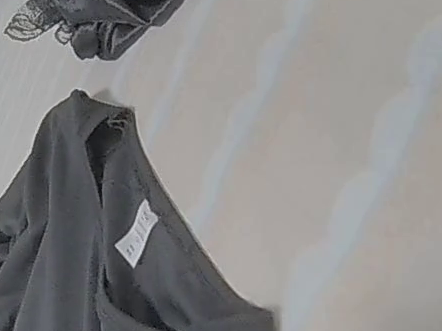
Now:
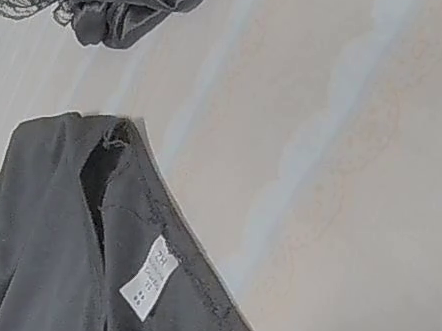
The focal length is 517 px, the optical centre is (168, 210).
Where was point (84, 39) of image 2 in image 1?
[81, 54]
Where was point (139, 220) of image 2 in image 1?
[129, 189]
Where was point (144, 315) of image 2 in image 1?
[135, 263]
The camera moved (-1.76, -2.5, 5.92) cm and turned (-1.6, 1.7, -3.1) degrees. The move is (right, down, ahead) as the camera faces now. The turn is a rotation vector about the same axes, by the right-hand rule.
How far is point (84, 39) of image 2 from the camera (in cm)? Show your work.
Same point in image 1: (81, 54)
Lens distortion: too large to triangulate
Depth: about 31.9 cm
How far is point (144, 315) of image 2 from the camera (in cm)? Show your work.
Same point in image 1: (135, 263)
Lens distortion: small
Corrected for the turn = (135, 263) rotated by (1.6, -1.7, 3.1) degrees = (117, 246)
Parallax in y = 246 - 315 = -69 px
Pixels from centre = 246 - 210 = 36 px
Depth = (focal length * move down - pixels from centre * move ahead) / parallax = (517 * (-2.5) - 36 * 5.92) / (-69) = (-1292.5 - 213.12) / (-69) = -1505.62 / (-69) = 21.8 cm
